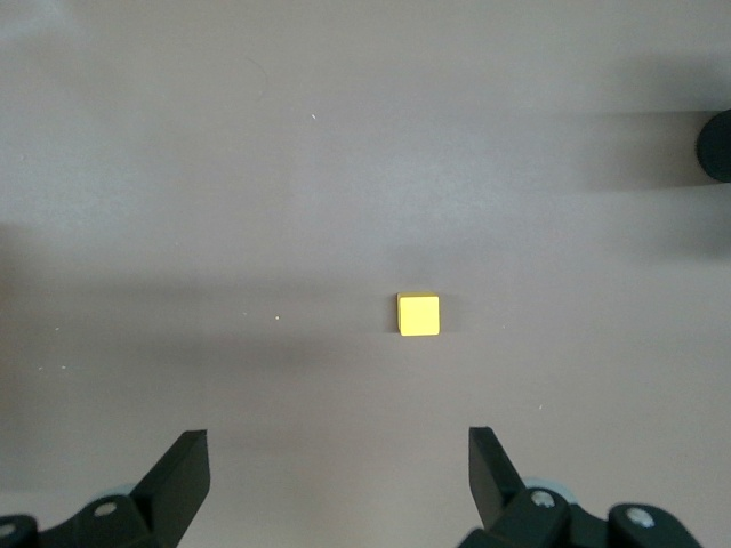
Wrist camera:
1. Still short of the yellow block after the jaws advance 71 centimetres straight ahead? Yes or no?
No.
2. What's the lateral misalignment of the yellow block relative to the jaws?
I'd say 7.7 centimetres right.
